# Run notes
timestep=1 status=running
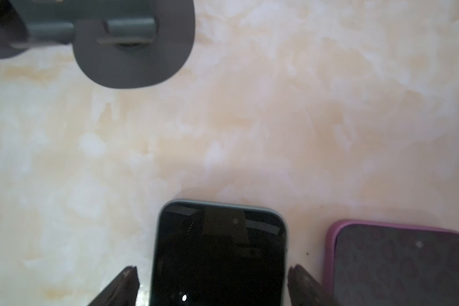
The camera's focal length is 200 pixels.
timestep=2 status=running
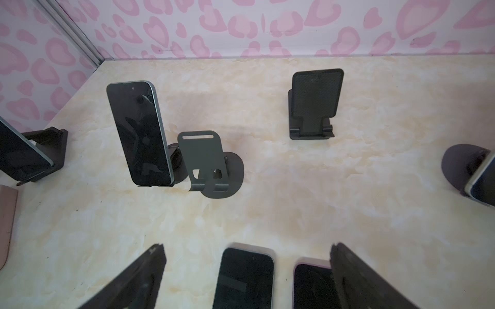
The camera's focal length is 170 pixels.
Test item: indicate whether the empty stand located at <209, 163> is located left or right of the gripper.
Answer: Left
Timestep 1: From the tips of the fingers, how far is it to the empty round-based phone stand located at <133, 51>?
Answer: 5.3 inches
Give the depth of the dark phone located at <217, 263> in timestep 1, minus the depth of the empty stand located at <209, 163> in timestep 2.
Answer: -5.0 inches
